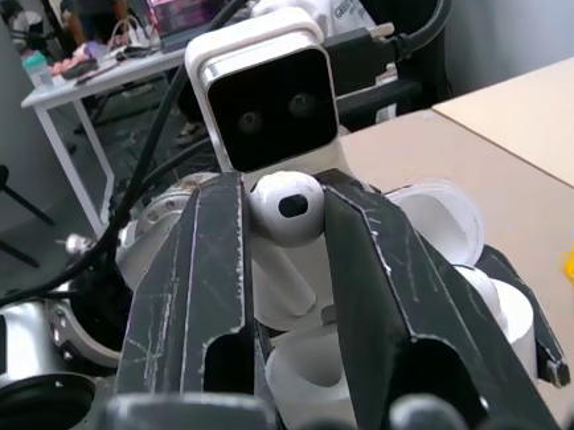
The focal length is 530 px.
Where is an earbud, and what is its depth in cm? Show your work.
Location: (287, 199)
Opposite edges: (286, 172), (286, 246)
Apparent size = 246 - 172 = 74 px
Physical size: about 1.4 cm
Depth = focal length * physical size / apparent size = 530 * 1.4 / 74 = 10.0 cm
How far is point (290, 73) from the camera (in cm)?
15.5
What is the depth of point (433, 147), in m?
0.651
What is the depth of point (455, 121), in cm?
70.3
